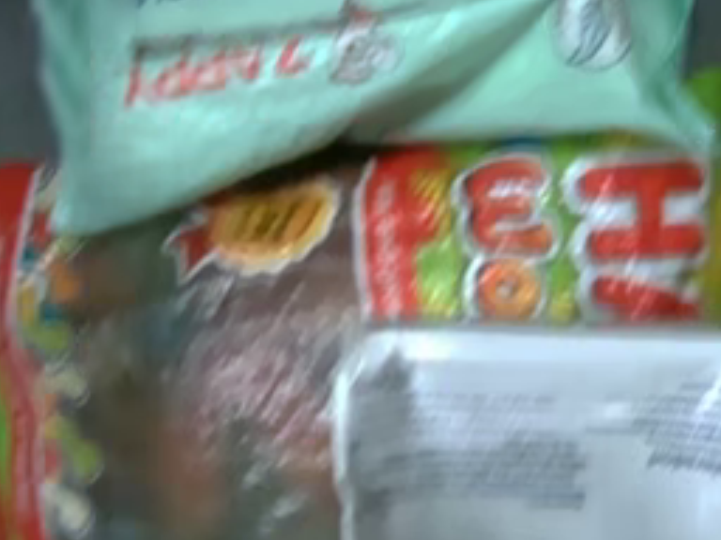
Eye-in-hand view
Distance of the spot at 606,527 from camera < 0.077 m?
Answer: No.
what depth is the spot at 130,108 at
Answer in metres. Tell me briefly.
Answer: About 0.162 m.
How far off is the spot at 176,532 from whoever took this picture in metres? Tell me briefly.
Answer: Maybe 0.172 m.
Please report the distance between the lens and the spot at 218,383. Answer in metres. Tell me briefly.
Answer: It's 0.168 m away.
Distance of the spot at 674,502 from the lens in metres? Tell me briefly.
Answer: Depth: 0.133 m.
